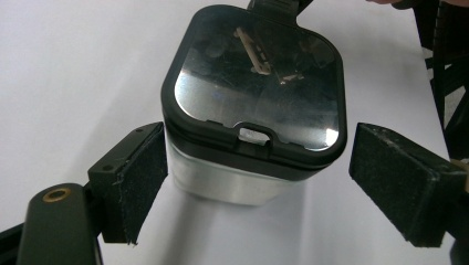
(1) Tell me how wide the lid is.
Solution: 6.8 cm
